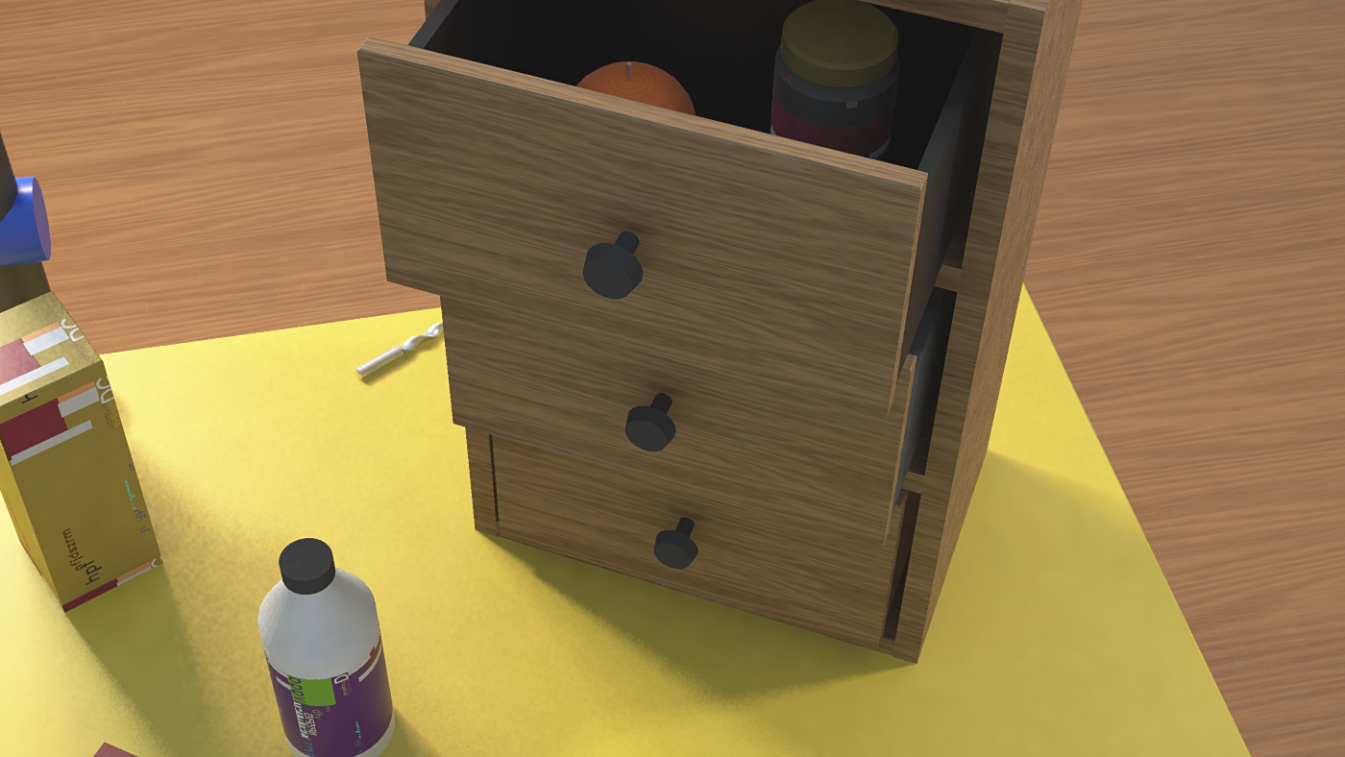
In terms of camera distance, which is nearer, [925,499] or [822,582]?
[925,499]

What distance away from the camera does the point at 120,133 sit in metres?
2.599

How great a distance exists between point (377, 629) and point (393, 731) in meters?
0.107

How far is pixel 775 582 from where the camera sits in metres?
1.200

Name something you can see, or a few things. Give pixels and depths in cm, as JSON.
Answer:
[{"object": "box", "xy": [67, 458], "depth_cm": 115.9}, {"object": "bottle", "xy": [326, 656], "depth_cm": 108.0}]

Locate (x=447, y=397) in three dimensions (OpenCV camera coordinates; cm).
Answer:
(-16.3, 1.4, 137.8)

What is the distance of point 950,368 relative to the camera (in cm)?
102.9

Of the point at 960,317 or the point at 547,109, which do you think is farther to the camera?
the point at 960,317

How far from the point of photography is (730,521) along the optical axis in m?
1.172

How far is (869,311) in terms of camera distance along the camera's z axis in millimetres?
858

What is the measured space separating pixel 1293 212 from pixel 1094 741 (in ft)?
4.976

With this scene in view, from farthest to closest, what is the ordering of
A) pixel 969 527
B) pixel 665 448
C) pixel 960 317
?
pixel 969 527
pixel 665 448
pixel 960 317

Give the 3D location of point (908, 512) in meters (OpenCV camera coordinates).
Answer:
(0.146, 0.083, 1.181)

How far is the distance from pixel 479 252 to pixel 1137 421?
59.24 inches

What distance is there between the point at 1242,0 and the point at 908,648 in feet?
6.287

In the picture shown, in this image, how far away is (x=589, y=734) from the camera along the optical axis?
1.189 m

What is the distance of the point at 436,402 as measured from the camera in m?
1.375

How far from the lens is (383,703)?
1.153m
